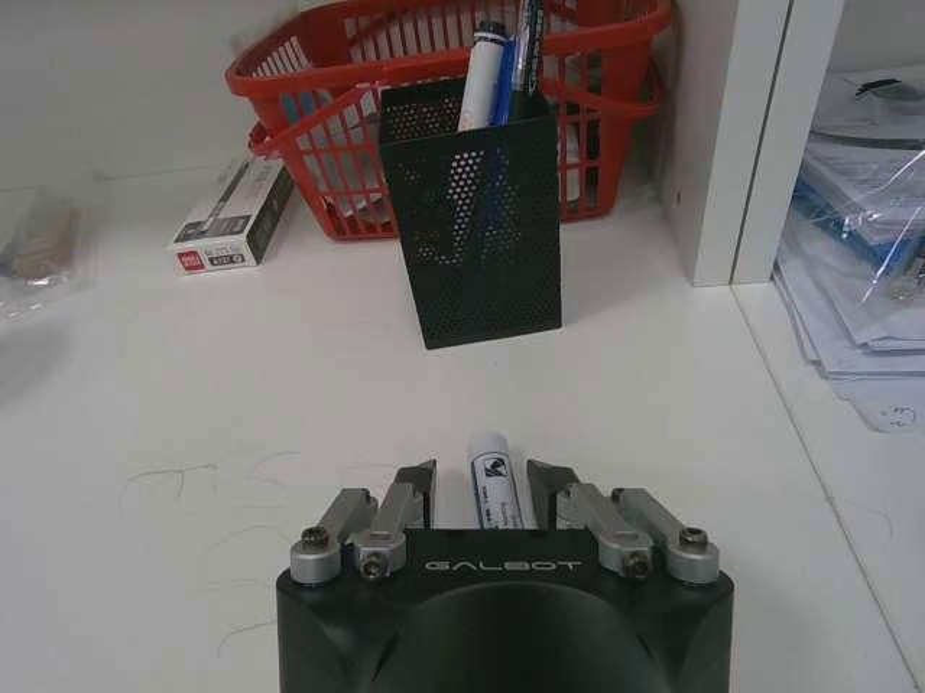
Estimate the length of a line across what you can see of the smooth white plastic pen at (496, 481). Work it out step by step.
Physical size: about 1.6 cm
Edge pixels: (473, 485), (514, 479)
Size in the image = sqrt((514 - 473)^2 + (485 - 479)^2) = 41 px
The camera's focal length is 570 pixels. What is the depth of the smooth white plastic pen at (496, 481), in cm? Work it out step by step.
Depth = focal length * physical size / size in the image = 570 * 1.6 / 41 = 22.2 cm
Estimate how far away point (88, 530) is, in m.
0.24
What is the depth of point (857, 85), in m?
0.39
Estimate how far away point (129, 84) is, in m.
0.48
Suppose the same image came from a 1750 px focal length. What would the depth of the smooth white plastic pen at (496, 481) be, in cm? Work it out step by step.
Depth = focal length * physical size / size in the image = 1750 * 1.6 / 41 = 68.3 cm
